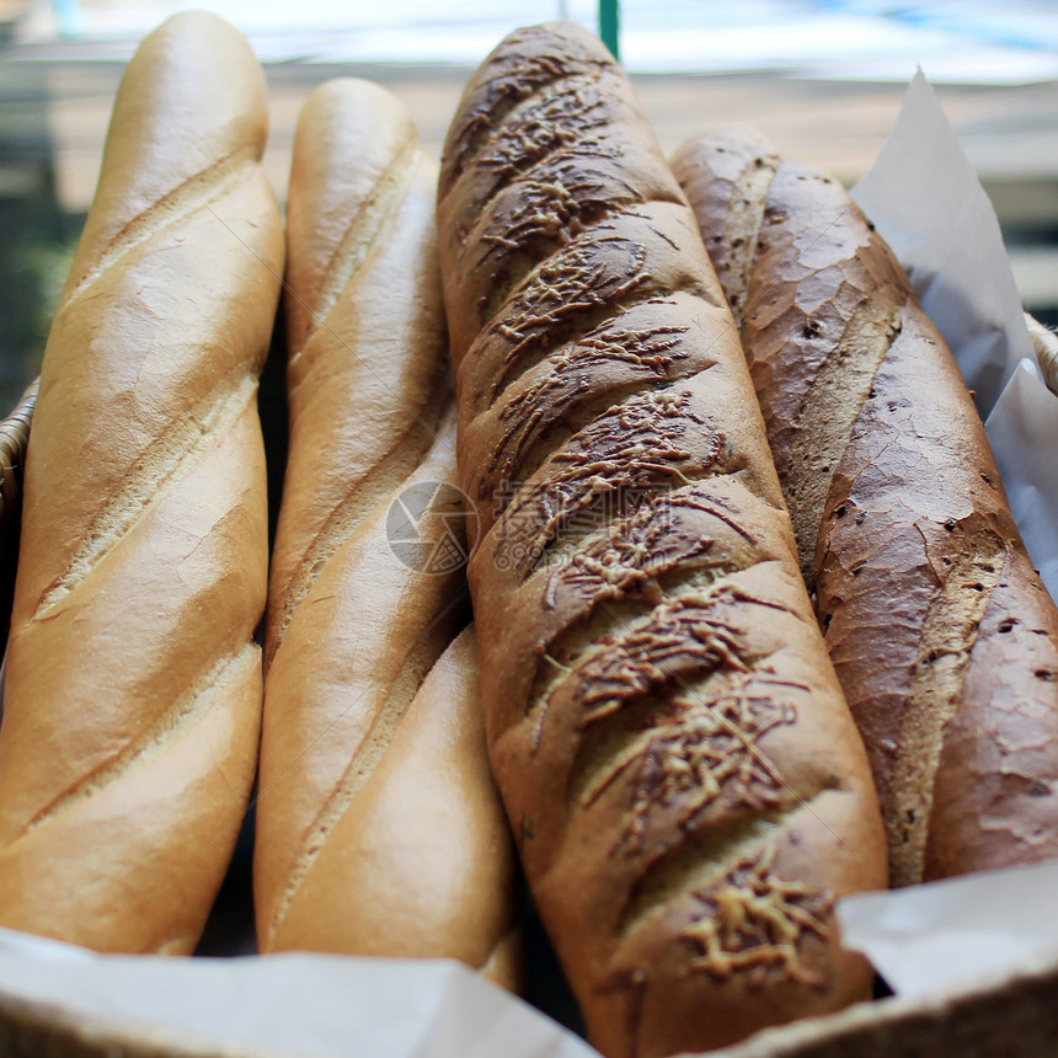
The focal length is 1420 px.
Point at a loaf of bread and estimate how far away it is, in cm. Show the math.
Location: (372, 583)
Edges: (347, 79), (390, 952)
Size in pixels = √((390 − 347)² + (952 − 79)²) = 874 px
Physical size ≈ 28.0 cm
Distance = focal length × physical size / size in pixels = 1420 × 28.0 / 874 = 45.5 cm
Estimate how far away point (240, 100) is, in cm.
55.2
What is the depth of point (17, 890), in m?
0.389
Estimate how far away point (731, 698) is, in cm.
38.3
